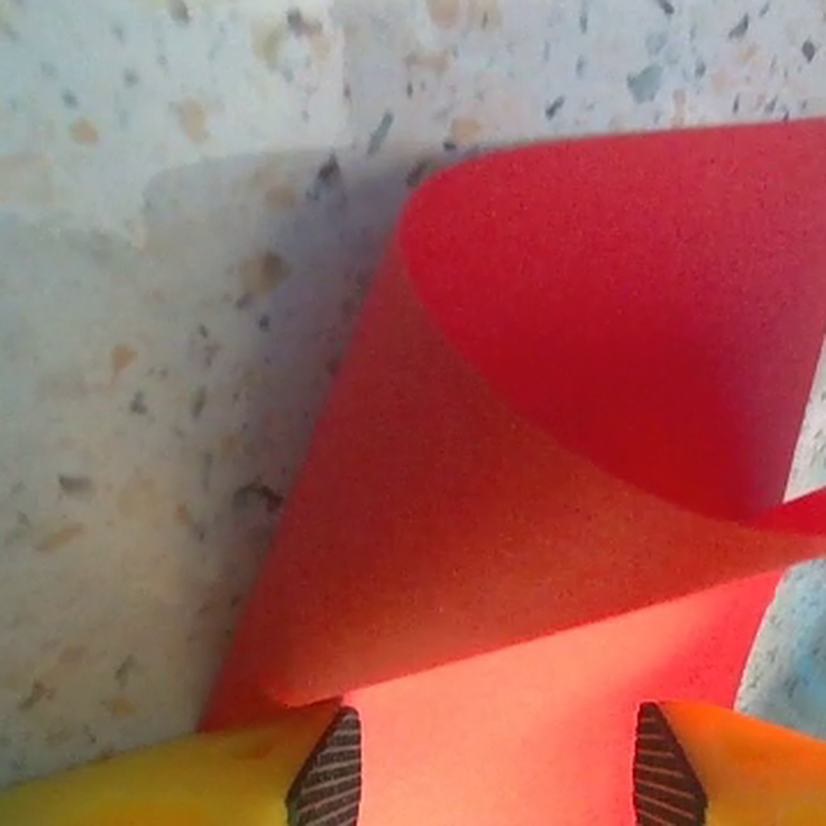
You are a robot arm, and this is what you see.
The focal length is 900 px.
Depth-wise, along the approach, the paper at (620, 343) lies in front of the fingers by 0.025 meters.
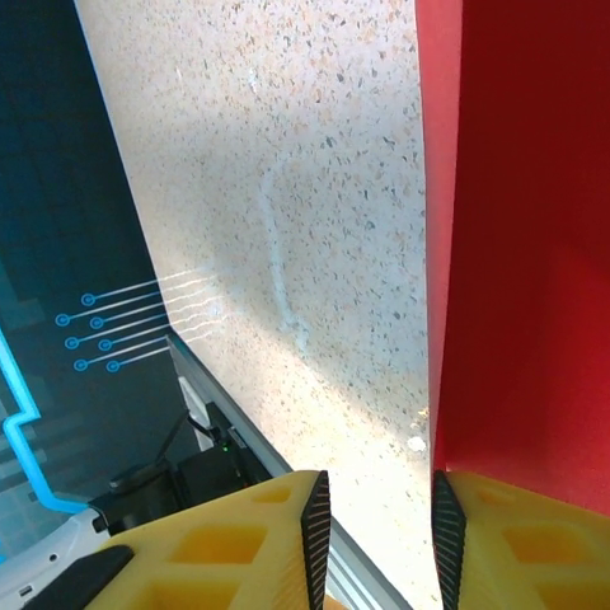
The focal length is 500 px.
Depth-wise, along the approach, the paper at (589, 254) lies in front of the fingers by 0.042 meters.
